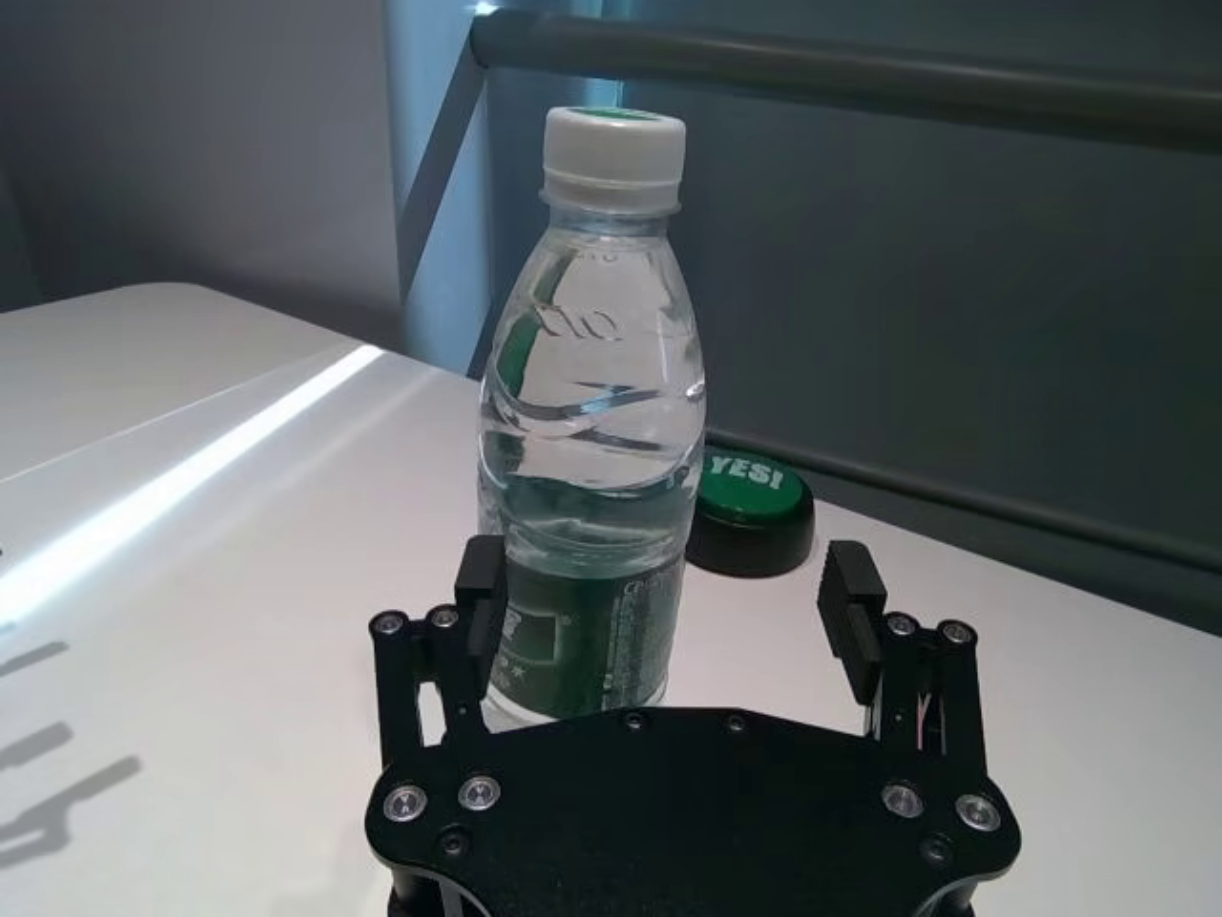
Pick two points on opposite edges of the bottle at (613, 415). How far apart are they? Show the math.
Actual size ≈ 5.6 cm
Opposite edges: (482, 415), (703, 415)
Apparent size = 703 − 482 = 221 px
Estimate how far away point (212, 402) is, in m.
0.518
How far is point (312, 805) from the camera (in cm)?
26.3
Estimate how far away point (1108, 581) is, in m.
0.908
